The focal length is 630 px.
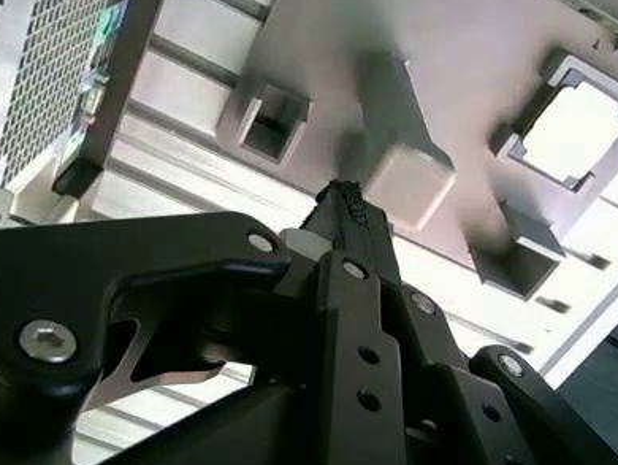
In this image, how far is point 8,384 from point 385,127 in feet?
0.674

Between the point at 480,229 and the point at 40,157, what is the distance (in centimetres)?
25.3

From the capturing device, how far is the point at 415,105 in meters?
0.270

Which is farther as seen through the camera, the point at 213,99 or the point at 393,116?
the point at 213,99

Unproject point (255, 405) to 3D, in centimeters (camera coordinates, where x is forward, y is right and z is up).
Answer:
(8.4, -0.7, -2.4)

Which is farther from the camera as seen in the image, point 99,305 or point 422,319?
point 422,319

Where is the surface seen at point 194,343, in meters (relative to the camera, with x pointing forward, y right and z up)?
(0.112, -0.021, -0.020)

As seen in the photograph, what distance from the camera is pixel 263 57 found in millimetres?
344

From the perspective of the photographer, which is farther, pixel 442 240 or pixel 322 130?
pixel 442 240

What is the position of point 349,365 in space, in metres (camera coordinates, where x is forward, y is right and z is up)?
(0.091, 0.006, -0.019)

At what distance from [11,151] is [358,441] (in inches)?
8.33

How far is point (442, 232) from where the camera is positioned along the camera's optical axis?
392 millimetres

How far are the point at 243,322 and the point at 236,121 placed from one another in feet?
0.858

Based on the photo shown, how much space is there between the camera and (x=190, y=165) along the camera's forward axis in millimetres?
383

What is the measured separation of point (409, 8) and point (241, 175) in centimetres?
13.4

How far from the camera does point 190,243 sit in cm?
10.6

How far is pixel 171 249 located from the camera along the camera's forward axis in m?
0.102

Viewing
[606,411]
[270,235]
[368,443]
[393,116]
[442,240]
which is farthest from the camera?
[606,411]

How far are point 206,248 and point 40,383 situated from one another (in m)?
0.042

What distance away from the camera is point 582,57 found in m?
0.337

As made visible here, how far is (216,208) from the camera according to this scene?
39.6cm

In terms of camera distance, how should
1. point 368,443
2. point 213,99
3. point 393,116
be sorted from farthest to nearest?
point 213,99
point 393,116
point 368,443

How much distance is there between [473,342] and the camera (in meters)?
0.438
